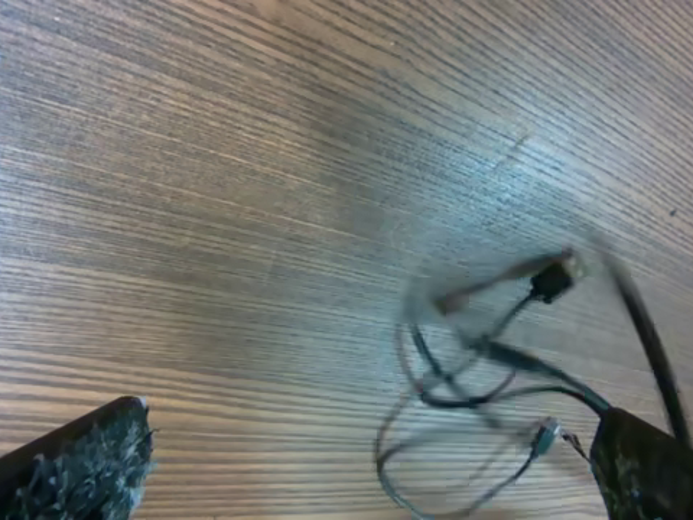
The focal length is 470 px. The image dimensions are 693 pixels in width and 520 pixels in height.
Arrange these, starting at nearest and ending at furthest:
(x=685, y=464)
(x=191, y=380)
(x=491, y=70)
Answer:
1. (x=685, y=464)
2. (x=491, y=70)
3. (x=191, y=380)

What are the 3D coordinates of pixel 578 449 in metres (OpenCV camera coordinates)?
(0.172, 0.141, 0.335)

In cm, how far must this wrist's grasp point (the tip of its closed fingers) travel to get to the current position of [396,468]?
19.8

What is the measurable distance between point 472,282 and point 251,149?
11.4 centimetres

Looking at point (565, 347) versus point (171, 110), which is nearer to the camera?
point (171, 110)

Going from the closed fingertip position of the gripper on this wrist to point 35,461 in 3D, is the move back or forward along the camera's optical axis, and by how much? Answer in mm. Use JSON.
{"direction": "back", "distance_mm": 26}

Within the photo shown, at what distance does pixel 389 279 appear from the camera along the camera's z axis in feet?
0.631

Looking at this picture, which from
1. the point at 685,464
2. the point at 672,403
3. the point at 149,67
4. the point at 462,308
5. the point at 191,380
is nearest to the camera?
the point at 685,464

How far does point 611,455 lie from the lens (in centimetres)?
8.5

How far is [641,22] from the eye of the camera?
16.4 cm

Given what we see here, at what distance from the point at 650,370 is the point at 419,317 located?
0.675 feet

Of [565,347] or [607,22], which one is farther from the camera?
[565,347]

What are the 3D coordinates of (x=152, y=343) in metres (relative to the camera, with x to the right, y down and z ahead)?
(-0.070, 0.030, 0.175)

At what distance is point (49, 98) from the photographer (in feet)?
0.414

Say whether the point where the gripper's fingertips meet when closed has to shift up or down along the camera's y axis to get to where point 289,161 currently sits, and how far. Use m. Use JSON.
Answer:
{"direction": "up", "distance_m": 0.066}

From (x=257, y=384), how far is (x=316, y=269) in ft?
0.199

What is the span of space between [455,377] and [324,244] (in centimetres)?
11.5

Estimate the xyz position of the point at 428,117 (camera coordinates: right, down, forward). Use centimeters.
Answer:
(2.8, -4.9, 16.0)

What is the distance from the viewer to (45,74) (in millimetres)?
123

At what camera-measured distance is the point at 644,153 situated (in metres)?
0.199

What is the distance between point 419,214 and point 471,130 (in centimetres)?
3.6

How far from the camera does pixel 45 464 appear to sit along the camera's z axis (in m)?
0.070

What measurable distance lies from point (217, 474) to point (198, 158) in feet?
0.512

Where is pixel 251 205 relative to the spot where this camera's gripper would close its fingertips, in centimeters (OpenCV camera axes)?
(-3.7, -5.2, 6.3)

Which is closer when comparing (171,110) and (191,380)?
(171,110)

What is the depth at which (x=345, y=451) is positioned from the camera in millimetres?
246

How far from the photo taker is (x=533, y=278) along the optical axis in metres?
0.219
